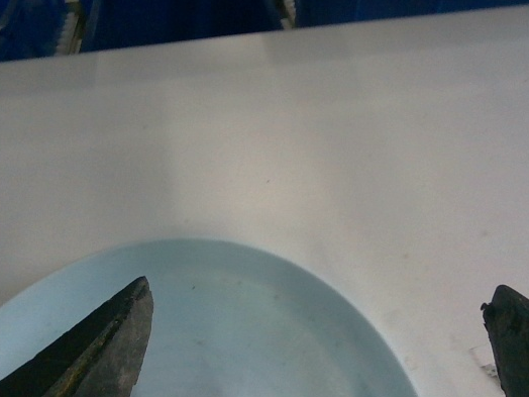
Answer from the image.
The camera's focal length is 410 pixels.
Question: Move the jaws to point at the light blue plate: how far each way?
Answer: left 2.1 cm / down 5.8 cm

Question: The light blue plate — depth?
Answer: 16.3 cm

